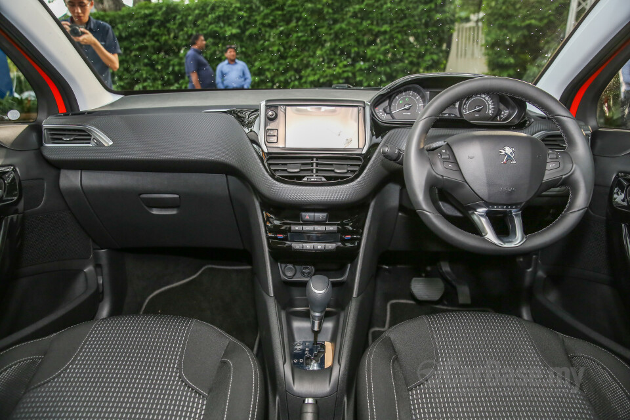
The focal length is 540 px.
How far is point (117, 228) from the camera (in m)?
1.481
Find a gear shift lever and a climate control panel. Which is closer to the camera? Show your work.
Gear shift lever: at (318, 301), depth ≈ 114.3 cm
Climate control panel: at (314, 231), depth ≈ 125.8 cm
Comparison: 114.3 < 125.8
Closer: gear shift lever
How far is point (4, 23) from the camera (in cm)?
124.1
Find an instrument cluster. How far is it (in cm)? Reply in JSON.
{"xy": [462, 109], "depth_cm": 125.4}
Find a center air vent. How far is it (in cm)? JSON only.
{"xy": [314, 167], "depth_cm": 120.9}
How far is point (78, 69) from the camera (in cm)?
143.8
